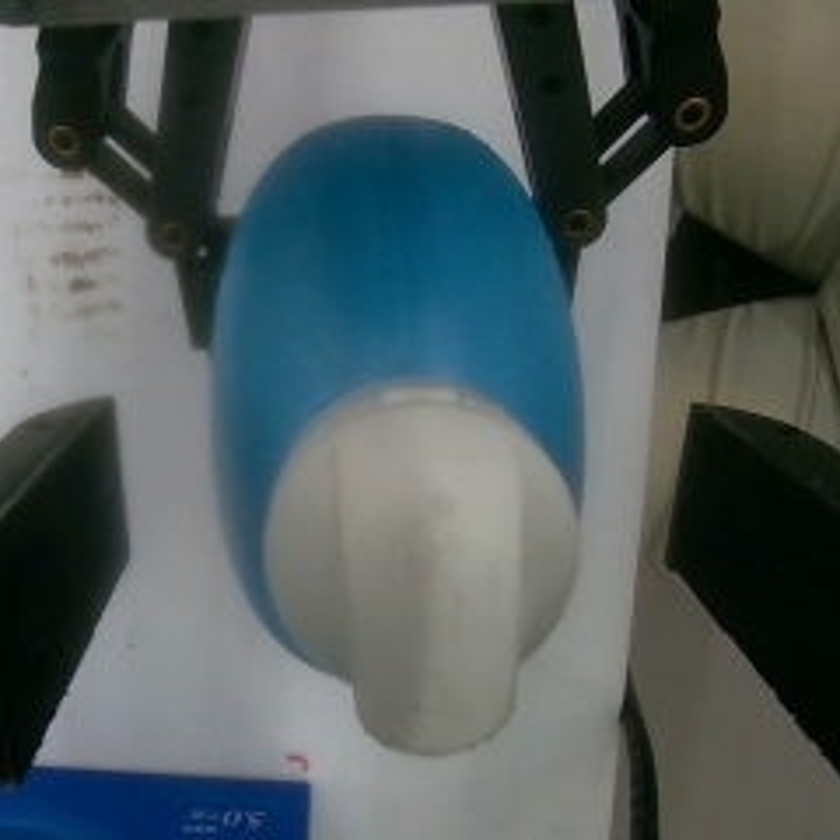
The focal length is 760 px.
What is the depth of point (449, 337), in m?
0.093
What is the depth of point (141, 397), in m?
0.320
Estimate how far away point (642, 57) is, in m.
0.113
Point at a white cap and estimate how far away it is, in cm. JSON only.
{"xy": [421, 523], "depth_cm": 7.3}
